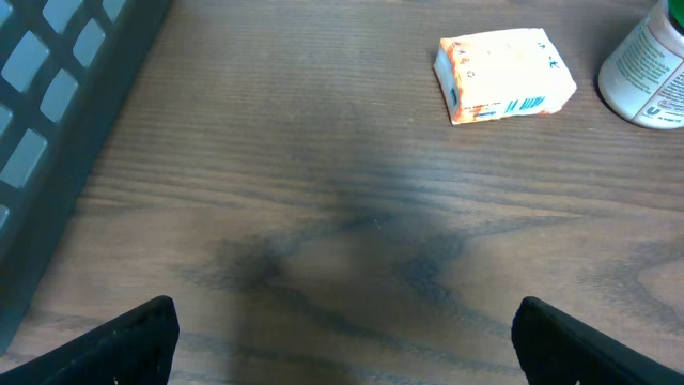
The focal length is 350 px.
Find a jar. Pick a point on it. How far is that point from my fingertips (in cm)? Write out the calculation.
Where the fingertips would meet: at (340, 316), depth ≈ 9.5 cm
Jar: at (642, 70), depth ≈ 19.8 cm
Forward = object depth - fingertip depth = 19.8 - 9.5 = 10.3 cm
Right of the fingertips ≈ 17.3 cm
Down from the fingertips ≈ -10.5 cm
Straight-line distance = √(forward² + right² + down²) = √(10.3² + 17.3² + (-10.5)²) = 22.7 cm
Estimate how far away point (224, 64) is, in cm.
24.8
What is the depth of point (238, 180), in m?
0.21
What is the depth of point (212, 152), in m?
0.22
